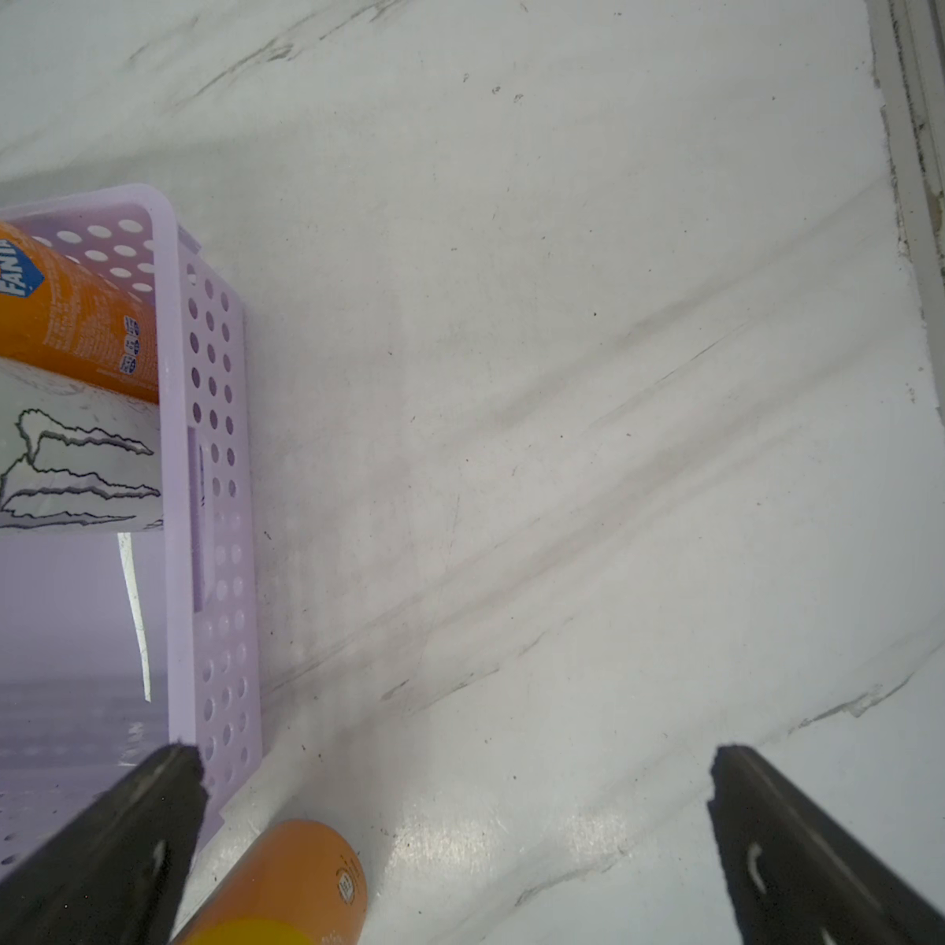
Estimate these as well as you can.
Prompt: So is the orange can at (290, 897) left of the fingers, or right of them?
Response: Left, I think.

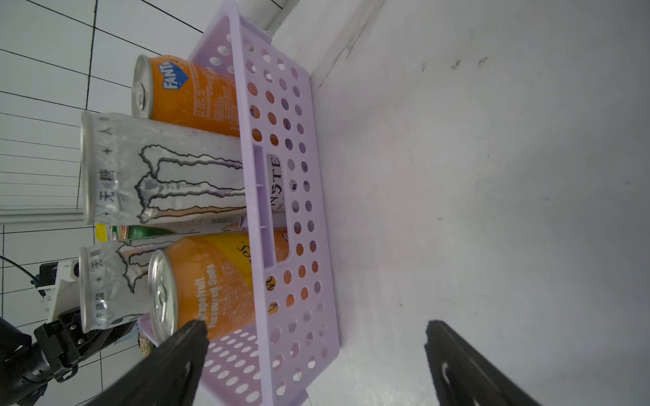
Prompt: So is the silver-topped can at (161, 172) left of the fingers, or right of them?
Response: Left, I think.

